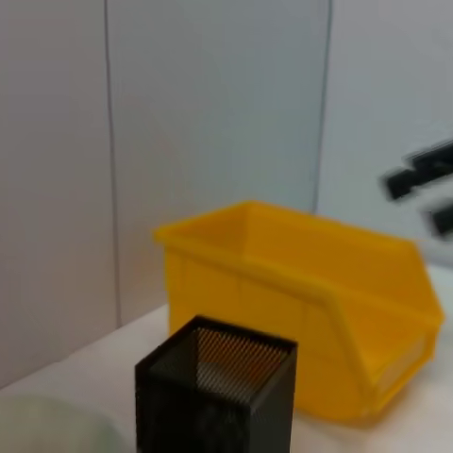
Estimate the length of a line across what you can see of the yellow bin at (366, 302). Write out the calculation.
True size ~ 23.7 cm
Edge pixels: (166, 276), (433, 348)
Size in the image = sqrt((433 - 166)**2 + (348 - 276)**2) = 277 px
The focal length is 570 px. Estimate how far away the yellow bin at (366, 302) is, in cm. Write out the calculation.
Depth = focal length * true size / size in the image = 570 * 23.7 / 277 = 48.8 cm
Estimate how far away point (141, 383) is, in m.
0.317
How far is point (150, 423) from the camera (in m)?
0.326
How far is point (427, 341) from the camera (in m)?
0.485
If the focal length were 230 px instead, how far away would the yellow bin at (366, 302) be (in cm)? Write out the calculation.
Depth = focal length * true size / size in the image = 230 * 23.7 / 277 = 19.7 cm
